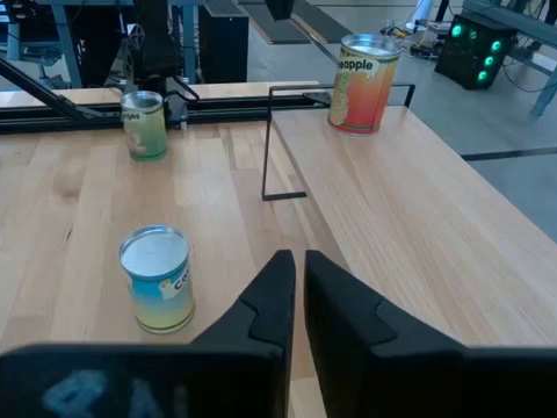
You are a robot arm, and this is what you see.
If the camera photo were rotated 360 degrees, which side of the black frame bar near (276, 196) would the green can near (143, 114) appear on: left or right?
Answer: left
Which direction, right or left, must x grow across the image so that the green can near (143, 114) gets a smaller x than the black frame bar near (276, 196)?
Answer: right
